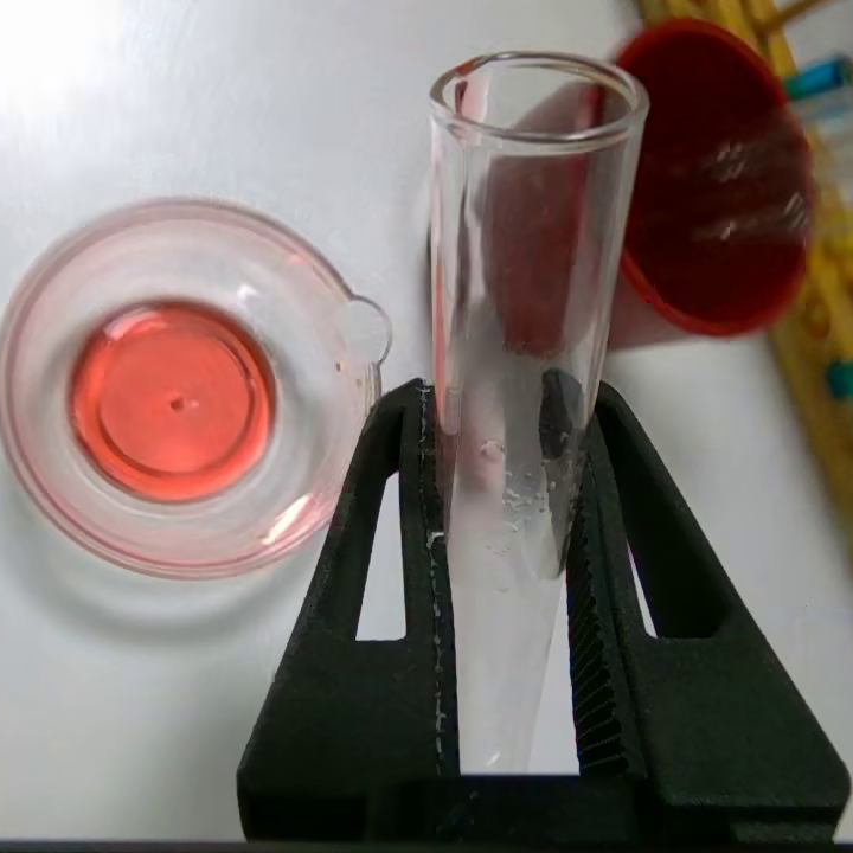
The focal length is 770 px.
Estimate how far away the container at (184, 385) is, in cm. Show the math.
Physical size ≈ 10.5 cm
Edge pixels: (109, 560), (249, 210)
Size in pixels = √((249 − 109)² + (560 − 210)²) = 377 px
Depth = focal length × physical size / size in pixels = 770 × 10.5 / 377 = 21.4 cm
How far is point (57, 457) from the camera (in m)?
0.198
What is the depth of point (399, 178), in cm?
25.1
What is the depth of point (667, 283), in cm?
24.0
